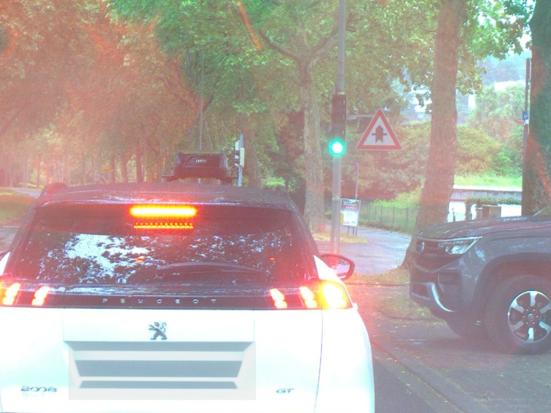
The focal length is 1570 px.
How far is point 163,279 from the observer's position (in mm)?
5982

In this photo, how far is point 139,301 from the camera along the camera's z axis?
5960 millimetres

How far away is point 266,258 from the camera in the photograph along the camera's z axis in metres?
6.02

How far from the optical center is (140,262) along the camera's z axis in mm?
5978

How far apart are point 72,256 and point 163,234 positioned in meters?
0.36

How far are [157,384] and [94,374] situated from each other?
29cm

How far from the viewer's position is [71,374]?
5923 millimetres

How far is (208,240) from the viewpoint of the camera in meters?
5.98

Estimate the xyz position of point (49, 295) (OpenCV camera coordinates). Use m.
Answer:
(-0.87, 0.34, 6.03)

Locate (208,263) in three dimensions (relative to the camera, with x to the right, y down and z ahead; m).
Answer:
(-0.25, 0.22, 6.00)

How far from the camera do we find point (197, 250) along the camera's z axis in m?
6.01

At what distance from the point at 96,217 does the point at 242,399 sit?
2.91 feet

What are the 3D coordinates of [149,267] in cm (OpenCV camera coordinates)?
(-48, 23, 596)

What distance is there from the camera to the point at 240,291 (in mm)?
5984

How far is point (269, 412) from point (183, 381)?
0.35 meters

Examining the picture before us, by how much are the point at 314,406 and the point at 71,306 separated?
100cm

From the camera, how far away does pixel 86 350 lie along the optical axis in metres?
5.93

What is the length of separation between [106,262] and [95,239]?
0.32 ft
